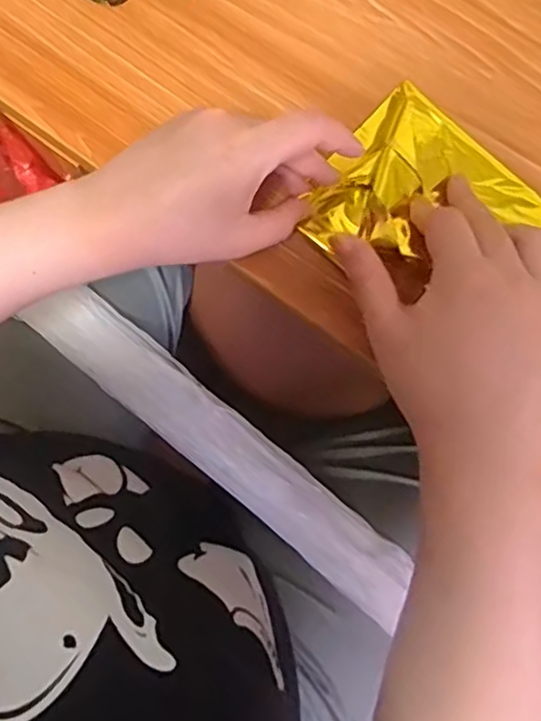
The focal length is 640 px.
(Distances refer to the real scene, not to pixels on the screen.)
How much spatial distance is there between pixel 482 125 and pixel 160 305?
33.5 centimetres

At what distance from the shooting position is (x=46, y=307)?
53.8 cm

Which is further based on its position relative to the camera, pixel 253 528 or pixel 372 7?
pixel 253 528

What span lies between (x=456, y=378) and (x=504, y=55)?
0.728ft

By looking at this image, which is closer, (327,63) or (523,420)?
(523,420)

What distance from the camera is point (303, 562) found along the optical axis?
22.17 inches

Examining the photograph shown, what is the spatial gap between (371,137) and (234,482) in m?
0.316

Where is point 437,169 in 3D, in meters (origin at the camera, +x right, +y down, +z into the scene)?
(0.100, -0.116, 0.385)

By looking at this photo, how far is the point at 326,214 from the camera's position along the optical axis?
0.383 meters

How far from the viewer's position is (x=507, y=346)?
1.037 ft

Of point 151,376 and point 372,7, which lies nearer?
point 372,7

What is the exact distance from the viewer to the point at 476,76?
39.7cm

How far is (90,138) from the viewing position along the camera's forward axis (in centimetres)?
36.8

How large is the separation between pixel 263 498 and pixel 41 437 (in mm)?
192

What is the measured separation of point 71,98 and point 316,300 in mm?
198

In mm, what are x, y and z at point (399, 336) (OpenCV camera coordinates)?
(63, -14, 334)

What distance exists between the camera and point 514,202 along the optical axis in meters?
0.388

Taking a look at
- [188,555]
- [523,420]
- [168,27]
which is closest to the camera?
[523,420]

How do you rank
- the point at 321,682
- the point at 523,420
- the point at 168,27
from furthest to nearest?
the point at 321,682
the point at 168,27
the point at 523,420

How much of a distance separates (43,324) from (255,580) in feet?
0.856

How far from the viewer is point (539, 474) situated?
0.331 m

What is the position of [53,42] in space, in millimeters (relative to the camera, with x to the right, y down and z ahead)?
(-136, -200, 362)

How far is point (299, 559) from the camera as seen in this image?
0.564 m
